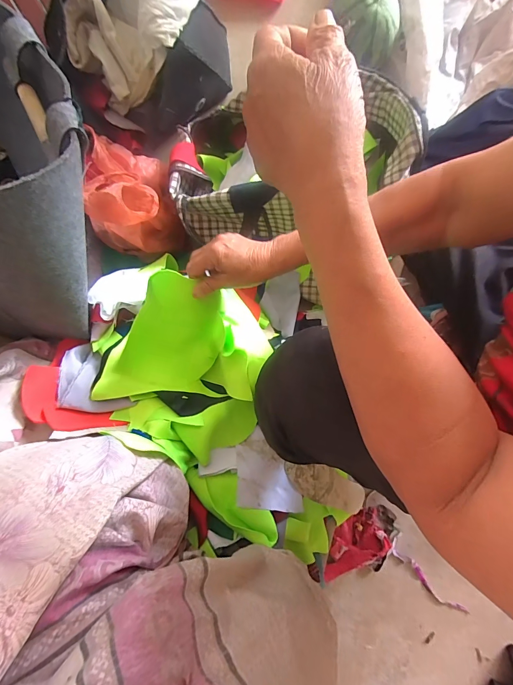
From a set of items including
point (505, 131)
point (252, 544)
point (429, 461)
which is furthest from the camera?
point (505, 131)

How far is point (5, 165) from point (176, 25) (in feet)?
1.200

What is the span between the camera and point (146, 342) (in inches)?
19.04

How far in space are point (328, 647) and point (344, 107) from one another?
486mm

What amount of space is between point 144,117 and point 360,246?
72.6cm

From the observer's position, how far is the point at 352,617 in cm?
66.6

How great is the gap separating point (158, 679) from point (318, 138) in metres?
0.409

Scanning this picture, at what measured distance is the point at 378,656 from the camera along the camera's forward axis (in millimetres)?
654

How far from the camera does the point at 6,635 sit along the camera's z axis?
252mm

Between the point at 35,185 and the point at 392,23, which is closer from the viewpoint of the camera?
the point at 35,185

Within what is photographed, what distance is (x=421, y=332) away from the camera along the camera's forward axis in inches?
7.25

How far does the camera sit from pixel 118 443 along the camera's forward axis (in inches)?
16.71

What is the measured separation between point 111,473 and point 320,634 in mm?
295

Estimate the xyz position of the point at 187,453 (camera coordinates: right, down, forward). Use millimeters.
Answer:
(-106, 171, 498)

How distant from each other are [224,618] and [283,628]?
63mm

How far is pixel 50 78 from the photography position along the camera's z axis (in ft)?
1.281

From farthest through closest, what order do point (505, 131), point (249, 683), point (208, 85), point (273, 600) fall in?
point (208, 85), point (505, 131), point (273, 600), point (249, 683)

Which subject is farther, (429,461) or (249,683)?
(249,683)

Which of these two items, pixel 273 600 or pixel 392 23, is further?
pixel 392 23

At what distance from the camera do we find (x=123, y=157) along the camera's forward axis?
0.607 m

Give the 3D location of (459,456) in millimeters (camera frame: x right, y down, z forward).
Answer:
(113, 64, 180)

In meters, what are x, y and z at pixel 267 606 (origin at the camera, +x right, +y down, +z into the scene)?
(0.013, 0.287, 0.352)

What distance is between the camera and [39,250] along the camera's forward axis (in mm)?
370
